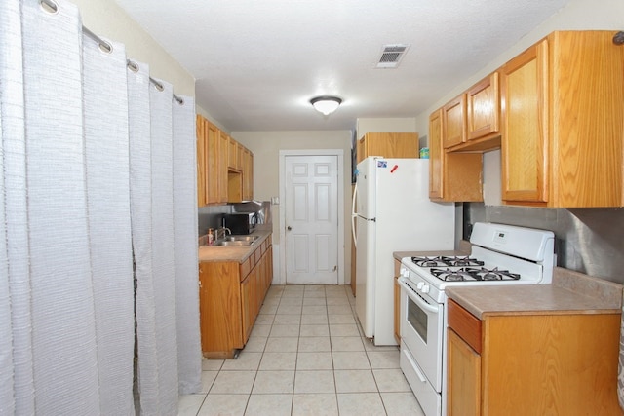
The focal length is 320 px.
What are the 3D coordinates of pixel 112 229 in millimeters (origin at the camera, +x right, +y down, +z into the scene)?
(-817, 88, 1292)

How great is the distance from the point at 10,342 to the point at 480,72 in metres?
2.92

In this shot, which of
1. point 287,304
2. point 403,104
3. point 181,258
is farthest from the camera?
point 287,304

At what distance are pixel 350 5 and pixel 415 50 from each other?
682 millimetres

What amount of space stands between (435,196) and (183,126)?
192cm

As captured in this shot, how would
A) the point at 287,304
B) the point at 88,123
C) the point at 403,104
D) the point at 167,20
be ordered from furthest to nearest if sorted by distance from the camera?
the point at 287,304, the point at 403,104, the point at 167,20, the point at 88,123

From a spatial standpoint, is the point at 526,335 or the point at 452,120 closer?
the point at 526,335

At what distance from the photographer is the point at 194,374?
2127 millimetres

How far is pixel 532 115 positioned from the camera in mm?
1412

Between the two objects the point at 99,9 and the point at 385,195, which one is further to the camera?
the point at 385,195

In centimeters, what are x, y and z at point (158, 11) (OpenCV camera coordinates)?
(-77, -99, 158)

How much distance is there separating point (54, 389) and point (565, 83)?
2.17m

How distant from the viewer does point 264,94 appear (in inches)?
113

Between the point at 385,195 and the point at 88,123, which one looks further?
the point at 385,195

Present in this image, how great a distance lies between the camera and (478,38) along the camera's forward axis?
1.90m

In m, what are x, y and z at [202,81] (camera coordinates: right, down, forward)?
(-0.89, -1.03, 2.55)

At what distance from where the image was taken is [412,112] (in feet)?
11.6

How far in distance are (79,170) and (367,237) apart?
2.12 metres

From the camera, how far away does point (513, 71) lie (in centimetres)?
154

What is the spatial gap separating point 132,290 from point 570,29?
2425 mm

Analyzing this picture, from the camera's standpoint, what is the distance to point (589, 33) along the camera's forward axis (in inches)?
50.5

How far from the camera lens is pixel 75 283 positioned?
1.05 metres

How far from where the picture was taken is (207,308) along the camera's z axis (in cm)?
255
